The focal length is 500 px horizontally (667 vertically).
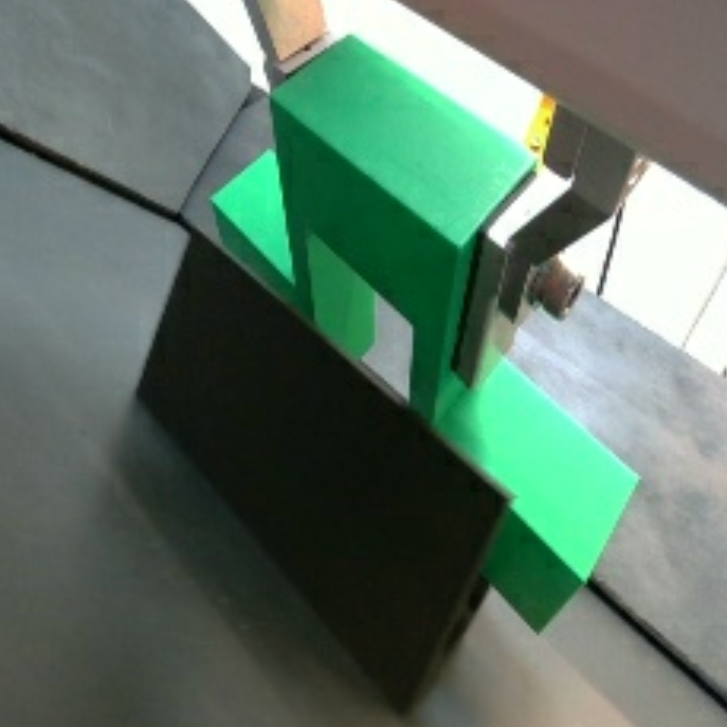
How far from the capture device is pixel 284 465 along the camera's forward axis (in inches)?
5.61

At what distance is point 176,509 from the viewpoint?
134mm

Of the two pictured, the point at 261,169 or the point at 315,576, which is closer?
the point at 315,576

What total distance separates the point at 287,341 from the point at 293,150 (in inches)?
1.57

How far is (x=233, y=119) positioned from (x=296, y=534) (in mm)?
538

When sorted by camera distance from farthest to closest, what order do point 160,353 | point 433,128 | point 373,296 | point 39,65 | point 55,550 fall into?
point 39,65 > point 373,296 > point 160,353 > point 433,128 > point 55,550

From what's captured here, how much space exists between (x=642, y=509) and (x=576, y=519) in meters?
0.24

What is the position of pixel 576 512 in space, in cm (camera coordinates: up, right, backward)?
(-3.1, 5.9, -13.7)

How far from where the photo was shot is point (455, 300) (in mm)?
116

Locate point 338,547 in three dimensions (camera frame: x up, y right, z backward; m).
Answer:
(-0.037, -0.007, -0.133)

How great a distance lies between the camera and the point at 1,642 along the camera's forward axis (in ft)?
0.26

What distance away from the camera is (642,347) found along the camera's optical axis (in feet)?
1.34

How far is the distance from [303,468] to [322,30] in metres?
0.10

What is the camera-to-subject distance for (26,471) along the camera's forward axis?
0.11 m

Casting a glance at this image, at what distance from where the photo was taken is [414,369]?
0.456ft

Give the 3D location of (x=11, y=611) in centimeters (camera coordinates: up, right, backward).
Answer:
(-3.2, -6.1, -8.4)

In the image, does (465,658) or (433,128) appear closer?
(433,128)

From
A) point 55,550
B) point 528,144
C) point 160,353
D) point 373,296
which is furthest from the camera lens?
point 528,144

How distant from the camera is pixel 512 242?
0.10 m

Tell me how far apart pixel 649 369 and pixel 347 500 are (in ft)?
1.16

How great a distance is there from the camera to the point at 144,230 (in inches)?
15.14

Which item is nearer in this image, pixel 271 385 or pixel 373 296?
pixel 271 385

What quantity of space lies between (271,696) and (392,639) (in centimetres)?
3.4
